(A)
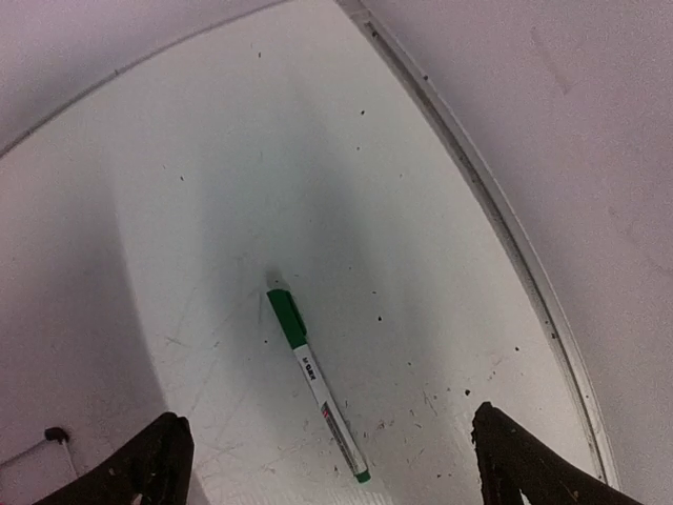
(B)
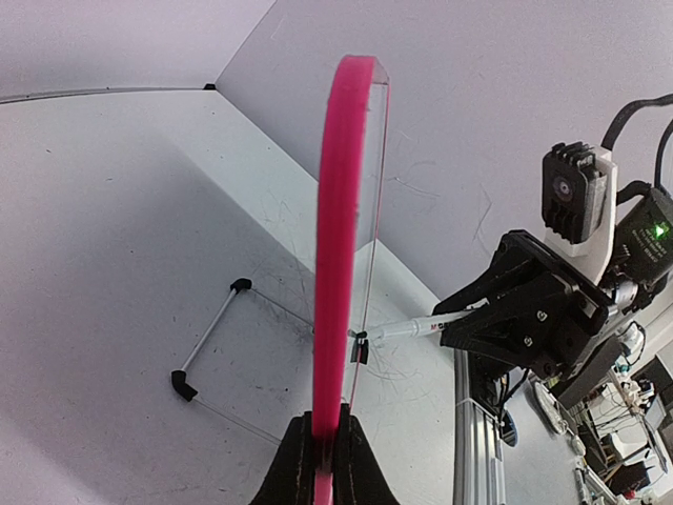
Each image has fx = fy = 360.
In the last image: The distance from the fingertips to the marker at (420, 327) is 4.2 in.
